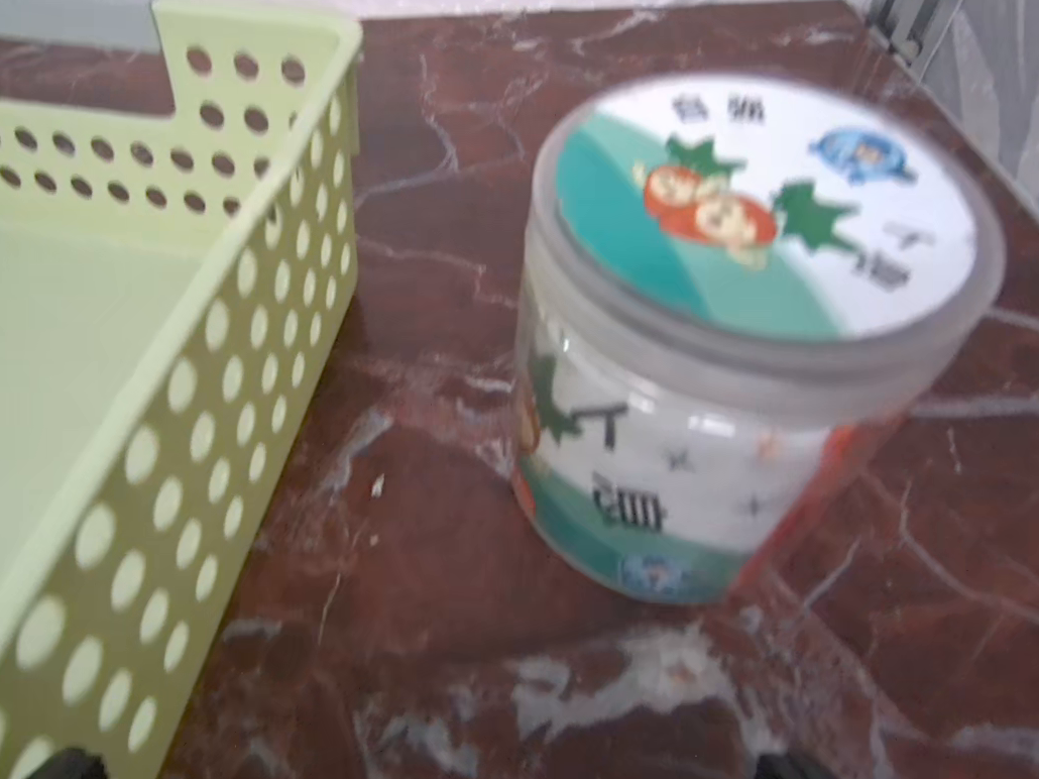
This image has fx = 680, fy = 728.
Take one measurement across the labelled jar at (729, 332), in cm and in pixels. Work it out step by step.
Real size: about 8.0 cm
Edges: (539, 155), (858, 452)
Size in the image = sqrt((858 - 539)^2 + (452 - 155)^2) = 436 px
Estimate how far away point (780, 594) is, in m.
0.173
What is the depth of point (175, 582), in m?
0.140
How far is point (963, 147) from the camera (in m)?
0.287
